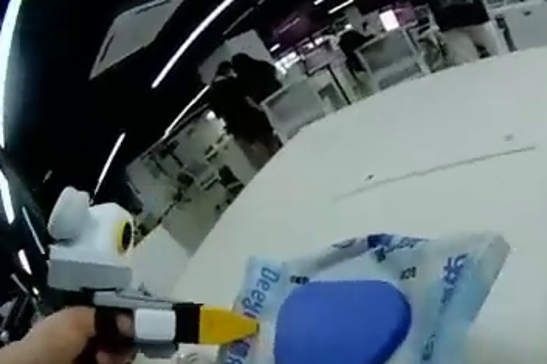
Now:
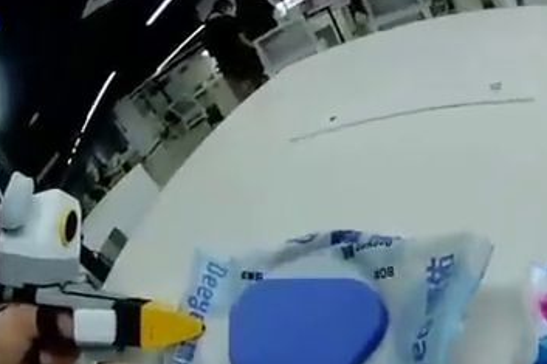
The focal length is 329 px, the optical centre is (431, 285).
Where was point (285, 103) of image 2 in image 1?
[314, 163]
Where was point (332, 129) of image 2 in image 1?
[371, 186]
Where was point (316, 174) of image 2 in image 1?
[367, 226]
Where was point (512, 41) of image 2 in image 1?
[513, 89]
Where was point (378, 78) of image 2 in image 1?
[401, 136]
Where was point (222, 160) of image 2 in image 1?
[262, 219]
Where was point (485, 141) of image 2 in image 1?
[509, 186]
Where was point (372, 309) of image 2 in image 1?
moved
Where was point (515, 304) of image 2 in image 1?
out of view
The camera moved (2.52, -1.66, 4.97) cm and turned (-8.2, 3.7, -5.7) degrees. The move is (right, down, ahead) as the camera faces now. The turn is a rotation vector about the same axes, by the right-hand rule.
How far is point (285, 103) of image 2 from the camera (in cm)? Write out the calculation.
In image 1: (314, 163)
Lens distortion: too large to triangulate
Depth: about 49.9 cm
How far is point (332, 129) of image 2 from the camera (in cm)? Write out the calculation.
In image 1: (371, 186)
Lens distortion: too large to triangulate
Depth: about 34.2 cm
